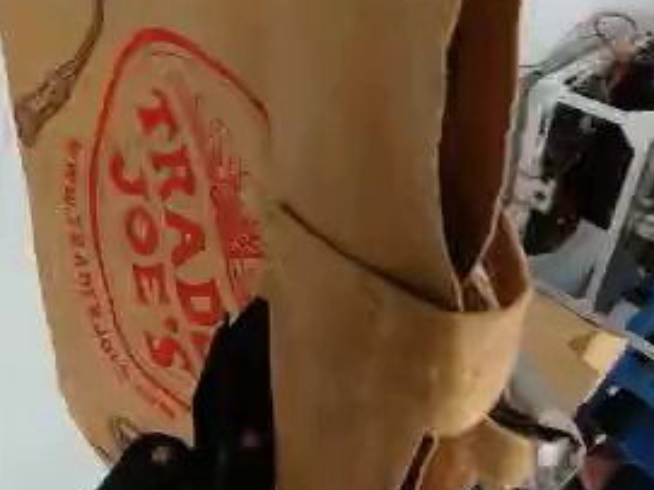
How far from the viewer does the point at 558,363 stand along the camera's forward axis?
4.114 ft

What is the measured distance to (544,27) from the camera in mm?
1231

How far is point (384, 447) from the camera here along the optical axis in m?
0.086

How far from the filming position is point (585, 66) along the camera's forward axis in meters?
1.274

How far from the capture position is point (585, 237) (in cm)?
153.1

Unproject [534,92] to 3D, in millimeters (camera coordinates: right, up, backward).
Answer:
(444, 329, -1259)

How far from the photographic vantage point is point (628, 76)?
4.428 ft

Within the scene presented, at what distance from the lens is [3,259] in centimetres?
71.2

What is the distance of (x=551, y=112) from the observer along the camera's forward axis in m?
1.258

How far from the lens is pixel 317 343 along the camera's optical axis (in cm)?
8.6

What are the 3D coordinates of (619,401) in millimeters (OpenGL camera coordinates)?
(769, -413, -1597)
